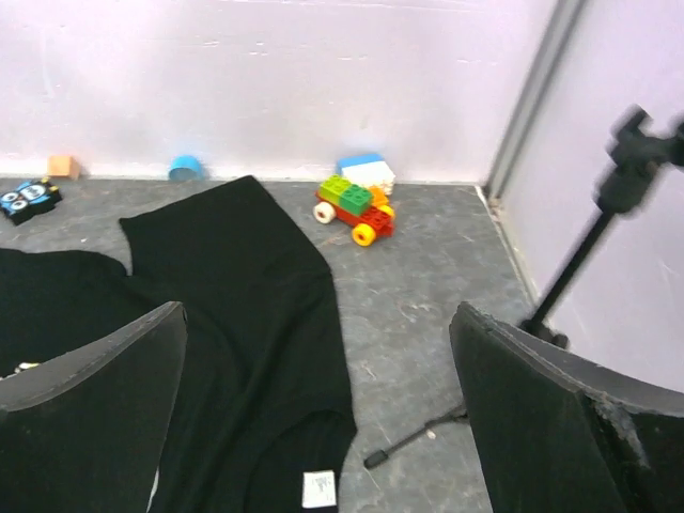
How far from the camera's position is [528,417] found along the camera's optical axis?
0.310ft

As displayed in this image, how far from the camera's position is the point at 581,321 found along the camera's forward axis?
51.0 centimetres

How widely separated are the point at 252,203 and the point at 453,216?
0.279m

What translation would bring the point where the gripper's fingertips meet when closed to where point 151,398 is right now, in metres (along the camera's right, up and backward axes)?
(-0.040, -0.019, 0.035)

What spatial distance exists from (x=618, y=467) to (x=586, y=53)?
0.568 meters

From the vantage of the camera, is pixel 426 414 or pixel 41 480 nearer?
pixel 41 480

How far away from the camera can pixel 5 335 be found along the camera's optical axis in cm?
46.2

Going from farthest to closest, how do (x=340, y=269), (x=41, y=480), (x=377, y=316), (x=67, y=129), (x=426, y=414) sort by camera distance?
(x=67, y=129), (x=340, y=269), (x=377, y=316), (x=426, y=414), (x=41, y=480)

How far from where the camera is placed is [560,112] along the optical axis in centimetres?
56.6

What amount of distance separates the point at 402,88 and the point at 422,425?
415mm

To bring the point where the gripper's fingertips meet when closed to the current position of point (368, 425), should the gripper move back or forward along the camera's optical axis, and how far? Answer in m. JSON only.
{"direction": "forward", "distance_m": 0.285}

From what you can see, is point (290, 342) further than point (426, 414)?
Yes

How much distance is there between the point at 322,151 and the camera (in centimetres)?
67.0

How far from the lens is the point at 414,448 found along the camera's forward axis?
1.390 ft

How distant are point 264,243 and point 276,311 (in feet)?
0.361

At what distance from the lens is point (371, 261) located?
1.904ft

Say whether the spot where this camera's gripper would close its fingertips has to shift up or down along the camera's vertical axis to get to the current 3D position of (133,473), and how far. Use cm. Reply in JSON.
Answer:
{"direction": "down", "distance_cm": 3.3}

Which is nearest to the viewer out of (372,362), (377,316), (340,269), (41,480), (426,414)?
(41,480)

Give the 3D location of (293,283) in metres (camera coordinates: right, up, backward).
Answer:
(-0.057, -0.032, -0.536)

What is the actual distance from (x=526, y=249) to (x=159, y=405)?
0.577 metres

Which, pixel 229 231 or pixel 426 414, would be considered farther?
pixel 229 231

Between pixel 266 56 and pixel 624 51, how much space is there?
386mm

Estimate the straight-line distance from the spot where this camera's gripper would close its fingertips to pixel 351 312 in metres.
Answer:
0.376

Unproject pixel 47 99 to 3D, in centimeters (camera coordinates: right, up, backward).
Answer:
(-38.4, 20.4, -58.3)

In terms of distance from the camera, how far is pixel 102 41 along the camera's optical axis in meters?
0.535

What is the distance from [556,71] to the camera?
22.62 inches

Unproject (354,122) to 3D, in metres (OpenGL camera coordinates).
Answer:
(0.017, 0.185, -0.639)
